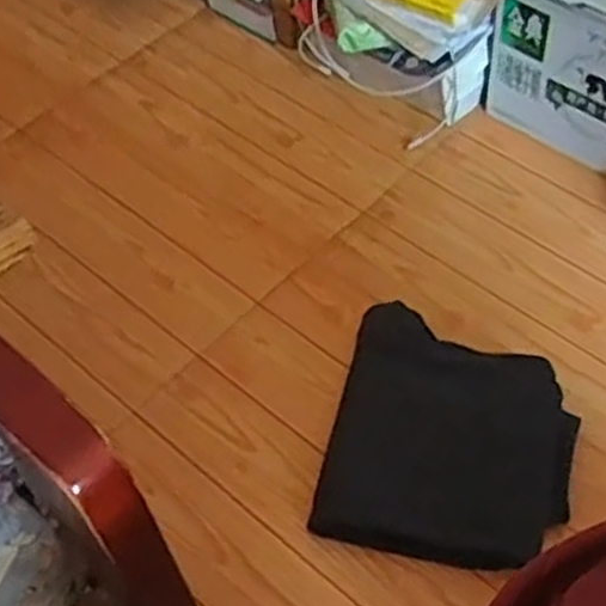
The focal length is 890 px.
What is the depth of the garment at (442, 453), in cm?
96.6
